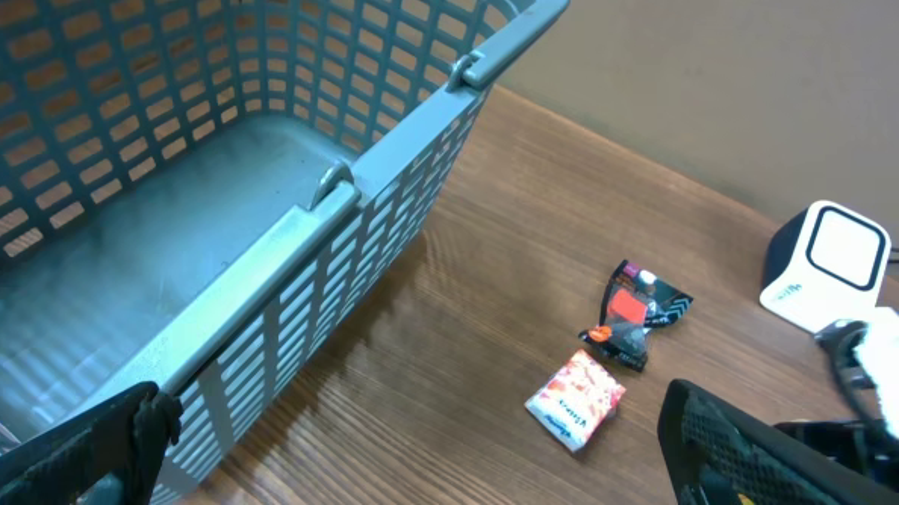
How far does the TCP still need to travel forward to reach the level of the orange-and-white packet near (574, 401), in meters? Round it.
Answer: Approx. 0.23 m
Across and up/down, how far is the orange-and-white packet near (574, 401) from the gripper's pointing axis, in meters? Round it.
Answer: 0.13 m right, 0.23 m down
